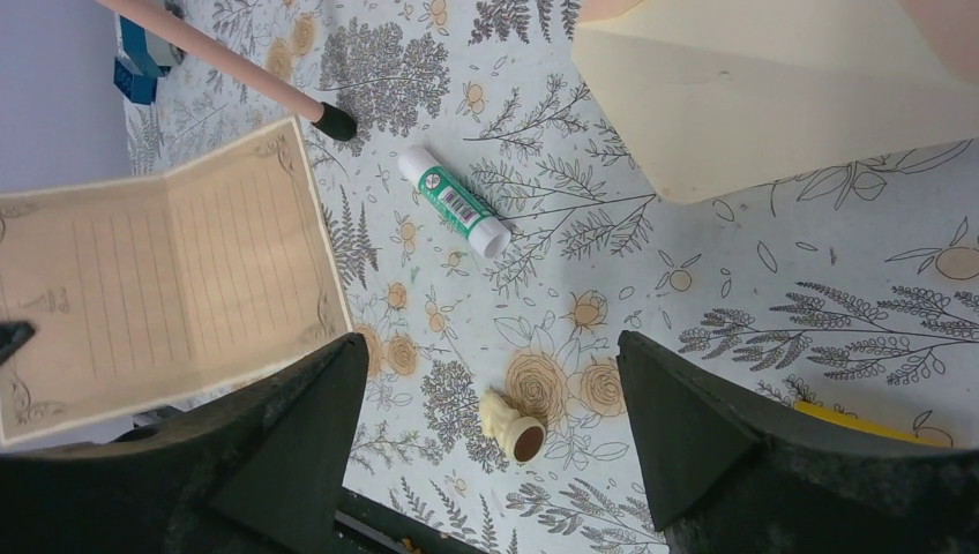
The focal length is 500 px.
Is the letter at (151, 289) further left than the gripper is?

yep

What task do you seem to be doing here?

You seem to be handling or tidying stationery and small items on a table, though the exact goal isn't clear.

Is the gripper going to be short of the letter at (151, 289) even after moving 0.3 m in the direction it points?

nope

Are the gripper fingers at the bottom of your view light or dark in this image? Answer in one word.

Dark

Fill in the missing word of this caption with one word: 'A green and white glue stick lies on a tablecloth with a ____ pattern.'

Floral

